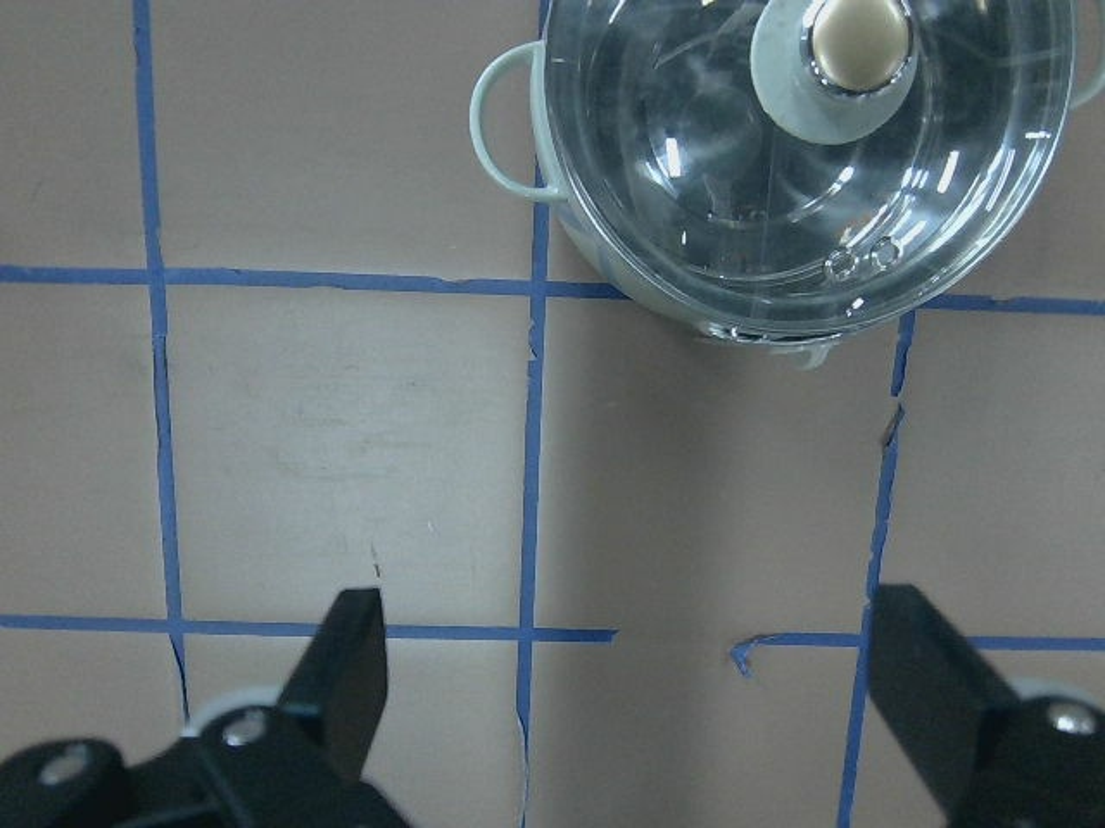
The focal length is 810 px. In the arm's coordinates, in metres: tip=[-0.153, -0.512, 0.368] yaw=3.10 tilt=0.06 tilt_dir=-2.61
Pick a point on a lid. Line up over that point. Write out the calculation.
Lid: pixel (788, 216)
Going straight down, the gripper lands at: (569, 372)
Gap right in the picture ≈ 0.123 m
Gap up in the picture ≈ 0.093 m
Picture right, in the arm's axes = (cos(yaw), sin(yaw)) = (cos(3.10), sin(3.10)) = (-0.999, 0.042)
Picture up, in the arm's axes = (-sin(yaw), cos(yaw)) = (-0.042, -0.999)
Move = gap right * picture right + gap up * picture up = 0.123 * (-0.999, 0.042) + 0.093 * (-0.042, -0.999) = (-0.127, -0.088) m
Target = tip + move = (-0.153, -0.512) + (-0.127, -0.088) = (-0.280, -0.600) m
Distance to move = sqrt((-0.127)^2 + (-0.088)^2) = 0.155 m
Lined up before the move (within 0.02 m)? 0.155 >= 0.02, so no
